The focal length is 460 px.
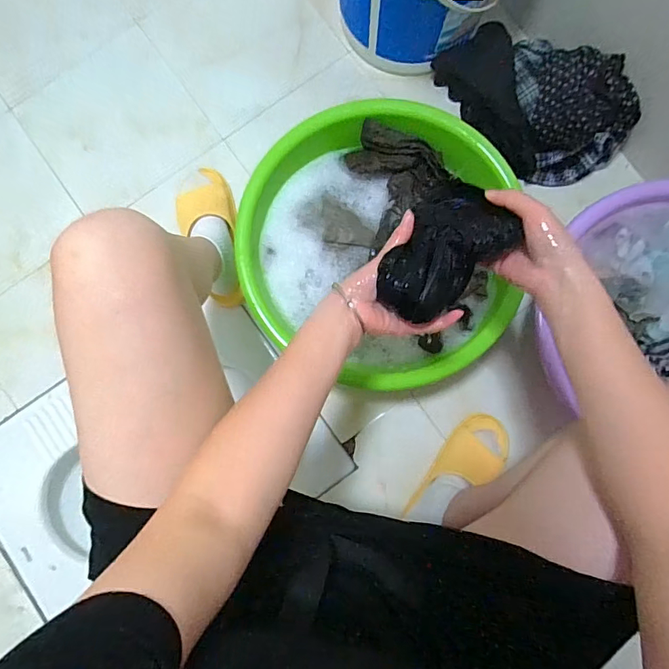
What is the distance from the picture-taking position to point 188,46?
2.901 feet

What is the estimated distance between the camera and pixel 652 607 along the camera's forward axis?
1.031 ft

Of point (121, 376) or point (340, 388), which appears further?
point (340, 388)

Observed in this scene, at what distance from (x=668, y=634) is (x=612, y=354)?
0.659ft

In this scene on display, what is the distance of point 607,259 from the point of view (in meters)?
0.723

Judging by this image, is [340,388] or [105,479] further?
[340,388]

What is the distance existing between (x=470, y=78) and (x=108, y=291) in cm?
78.9

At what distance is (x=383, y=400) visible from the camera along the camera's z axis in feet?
2.688

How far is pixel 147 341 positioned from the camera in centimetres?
35.8

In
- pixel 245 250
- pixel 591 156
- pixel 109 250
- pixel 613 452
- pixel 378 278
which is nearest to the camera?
pixel 109 250

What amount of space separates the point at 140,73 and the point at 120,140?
13.7 cm

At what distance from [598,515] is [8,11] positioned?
4.182 feet

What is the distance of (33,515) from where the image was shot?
0.834 metres

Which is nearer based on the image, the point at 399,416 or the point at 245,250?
the point at 245,250

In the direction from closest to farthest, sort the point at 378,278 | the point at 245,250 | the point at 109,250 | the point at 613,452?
1. the point at 109,250
2. the point at 613,452
3. the point at 378,278
4. the point at 245,250

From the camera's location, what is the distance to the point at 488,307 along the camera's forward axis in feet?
2.324

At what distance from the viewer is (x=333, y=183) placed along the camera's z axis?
0.771 metres

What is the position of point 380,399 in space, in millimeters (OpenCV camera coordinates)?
(81, 115, 818)

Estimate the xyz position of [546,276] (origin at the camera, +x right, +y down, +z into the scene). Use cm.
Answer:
(20.1, -5.5, 43.4)

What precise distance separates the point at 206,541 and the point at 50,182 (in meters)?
0.835

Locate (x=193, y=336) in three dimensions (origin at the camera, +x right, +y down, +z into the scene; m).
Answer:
(-0.123, 0.002, 0.399)

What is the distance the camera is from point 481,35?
81.7 cm

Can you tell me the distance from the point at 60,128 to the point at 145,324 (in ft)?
2.466
